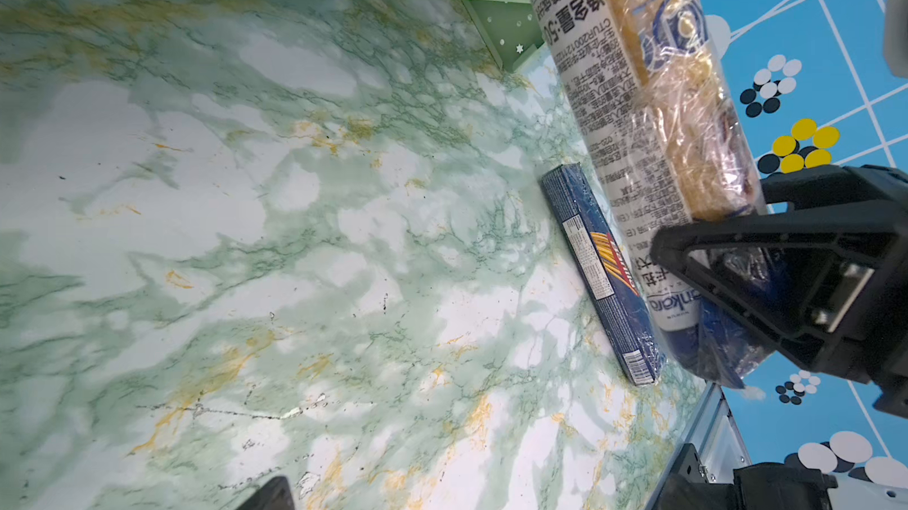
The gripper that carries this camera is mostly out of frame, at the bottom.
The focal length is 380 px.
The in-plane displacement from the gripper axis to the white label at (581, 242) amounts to 13.6 centimetres to the right and 7.8 centimetres down.
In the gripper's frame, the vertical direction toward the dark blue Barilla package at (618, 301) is down.
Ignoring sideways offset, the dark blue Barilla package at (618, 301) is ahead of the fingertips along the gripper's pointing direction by 32.5 centimetres.
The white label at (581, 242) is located 39.8 centimetres from the end effector's fingertips.
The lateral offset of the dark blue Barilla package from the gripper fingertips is 17.6 centimetres to the right.
